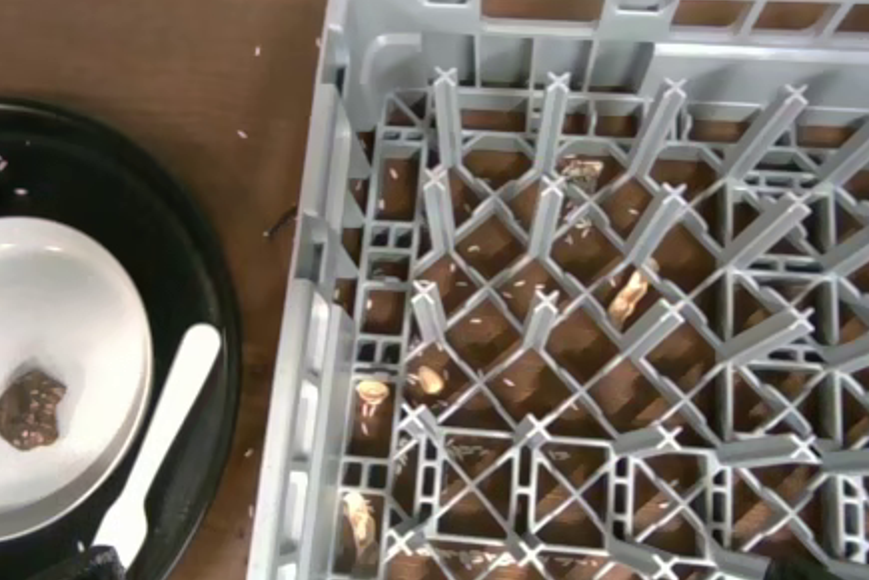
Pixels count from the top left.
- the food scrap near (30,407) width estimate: 3.7 cm
